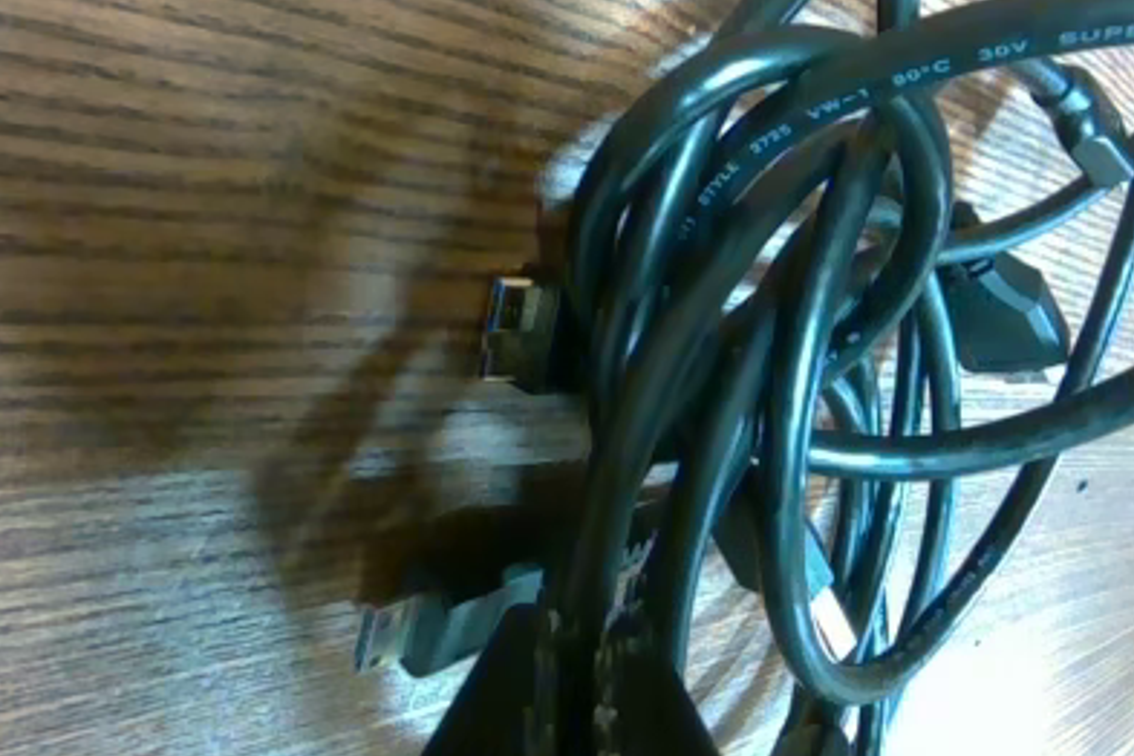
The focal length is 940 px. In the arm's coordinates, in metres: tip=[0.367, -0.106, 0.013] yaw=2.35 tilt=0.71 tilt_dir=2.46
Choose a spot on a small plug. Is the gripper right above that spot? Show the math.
Small plug: pixel (1089, 128)
Going straight down, the gripper lands at: (424, 527)
Gap right in the image ≈ 0.123 m
Gap up in the image ≈ 0.039 m
Image right, in the arm's axes = (cos(yaw), sin(yaw)) = (cos(2.35), sin(2.35)) = (-0.703, 0.711)
Image up, in the arm's axes = (-sin(yaw), cos(yaw)) = (-0.711, -0.703)
Move = gap right × image right + gap up × image up = 0.123 × (-0.703, 0.711) + 0.039 × (-0.711, -0.703) = (-0.114, 0.060) m
Target = tip + move = (0.367, -0.106) + (-0.114, 0.060) = (0.253, -0.046) m
Length of the move = √((-0.114)² + 0.060²) = 0.129 m
Lined up (within 0.02 m)? 0.129 ≥ 0.02, so no
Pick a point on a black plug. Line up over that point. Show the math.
Black plug: pixel (999, 301)
Going straight down, the gripper lands at: (424, 527)
Gap right in the image ≈ 0.105 m
Gap up in the image ≈ 0.010 m
Image right, in the arm's axes = (cos(yaw), sin(yaw)) = (cos(2.35), sin(2.35)) = (-0.703, 0.711)
Image up, in the arm's axes = (-sin(yaw), cos(yaw)) = (-0.711, -0.703)
Move = gap right × image right + gap up × image up = 0.105 × (-0.703, 0.711) + 0.010 × (-0.711, -0.703) = (-0.081, 0.068) m
Target = tip + move = (0.367, -0.106) + (-0.081, 0.068) = (0.286, -0.038) m
Length of the move = √((-0.081)² + 0.068²) = 0.106 m
Lined up to begin with (within 0.02 m)? 0.106 ≥ 0.02, so no
